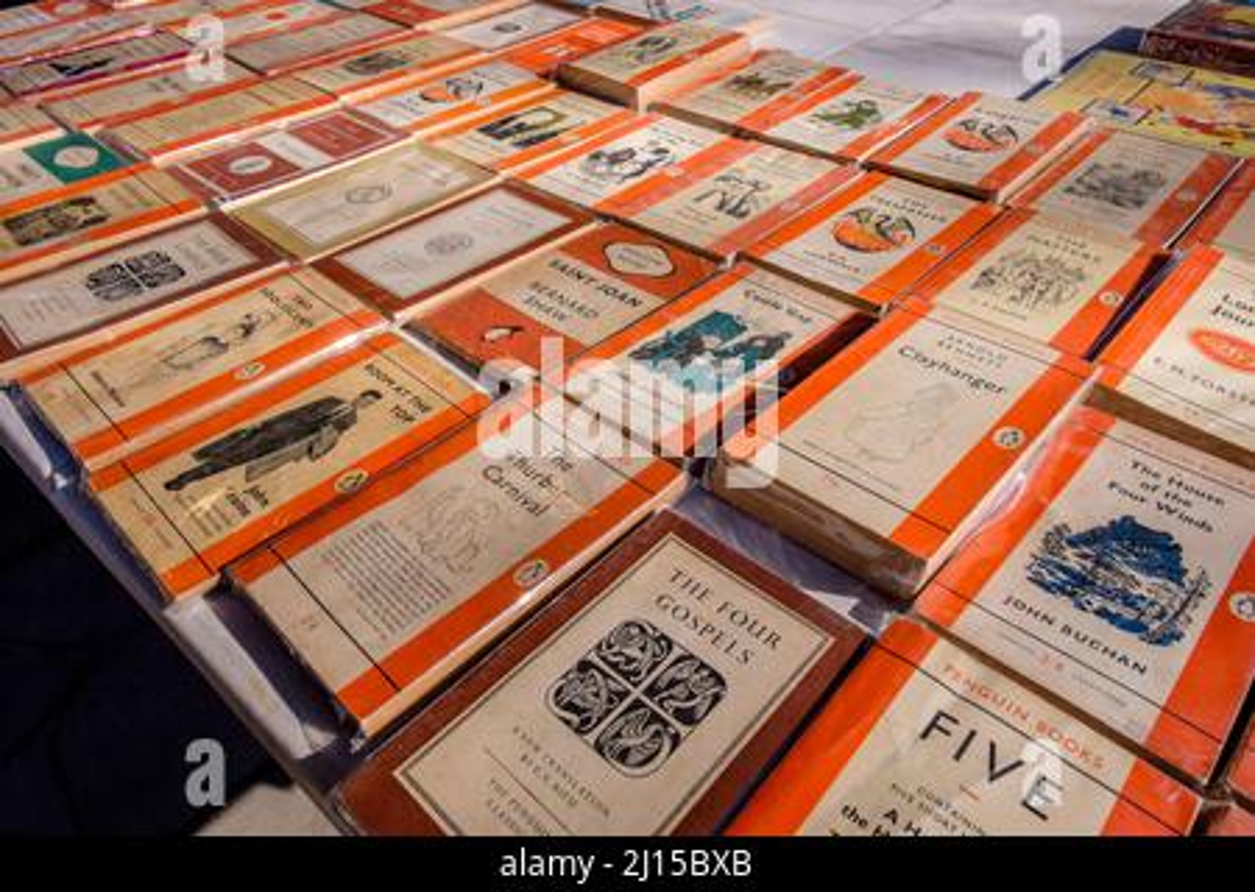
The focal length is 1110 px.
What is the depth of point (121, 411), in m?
0.459
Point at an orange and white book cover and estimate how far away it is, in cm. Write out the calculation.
Pixel: (955, 759)
Edges: (793, 748), (1200, 804)
Size in pixels = sqrt((1200 - 793)^2 + (804 - 748)^2) = 411 px
Physical size: about 12.4 cm
Depth = focal length * physical size / size in pixels = 1110 * 12.4 / 411 = 33.5 cm
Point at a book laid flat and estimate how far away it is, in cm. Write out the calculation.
Pixel: (617, 703)
Edges: (355, 820), (835, 614)
Size in pixels = sqrt((835 - 355)^2 + (820 - 614)^2) = 522 px
Physical size: about 16.6 cm
Depth = focal length * physical size / size in pixels = 1110 * 16.6 / 522 = 35.3 cm
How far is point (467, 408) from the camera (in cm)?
46.1
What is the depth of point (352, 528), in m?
0.407
